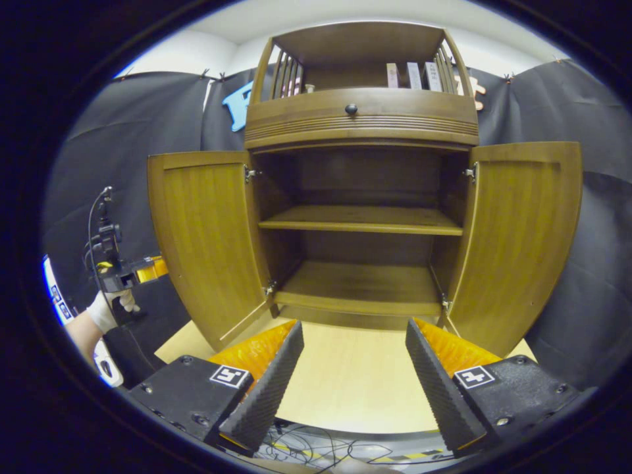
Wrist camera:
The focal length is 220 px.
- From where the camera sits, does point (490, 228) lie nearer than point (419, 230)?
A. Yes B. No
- A. Yes
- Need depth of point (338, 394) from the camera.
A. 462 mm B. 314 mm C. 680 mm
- B. 314 mm
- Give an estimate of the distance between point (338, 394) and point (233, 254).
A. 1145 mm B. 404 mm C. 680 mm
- B. 404 mm
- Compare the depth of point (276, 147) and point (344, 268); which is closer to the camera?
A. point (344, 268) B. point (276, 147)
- B. point (276, 147)
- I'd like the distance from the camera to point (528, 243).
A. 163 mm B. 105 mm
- A. 163 mm
